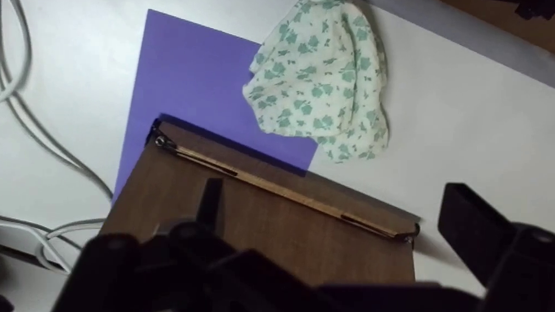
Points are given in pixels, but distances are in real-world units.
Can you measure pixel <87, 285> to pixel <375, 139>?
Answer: 470 millimetres
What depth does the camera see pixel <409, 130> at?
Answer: 554 millimetres
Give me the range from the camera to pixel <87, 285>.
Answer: 90 millimetres
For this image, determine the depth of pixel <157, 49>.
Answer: 502 millimetres
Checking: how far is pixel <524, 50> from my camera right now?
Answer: 510 millimetres
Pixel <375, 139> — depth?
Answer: 526 millimetres
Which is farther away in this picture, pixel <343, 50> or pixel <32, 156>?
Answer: pixel <32, 156>
